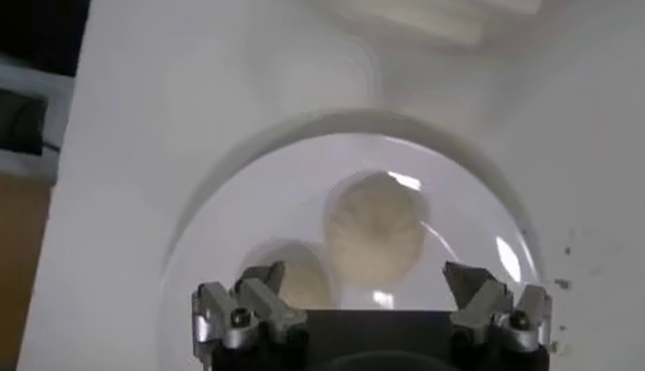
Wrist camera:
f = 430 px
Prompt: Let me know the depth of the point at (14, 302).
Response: roughly 1088 millimeters

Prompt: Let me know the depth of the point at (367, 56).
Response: roughly 370 millimeters

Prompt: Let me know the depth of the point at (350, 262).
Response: roughly 355 millimeters

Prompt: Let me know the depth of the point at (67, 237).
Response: roughly 353 millimeters

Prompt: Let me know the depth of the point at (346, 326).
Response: roughly 157 millimeters

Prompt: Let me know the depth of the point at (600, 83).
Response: roughly 383 millimeters

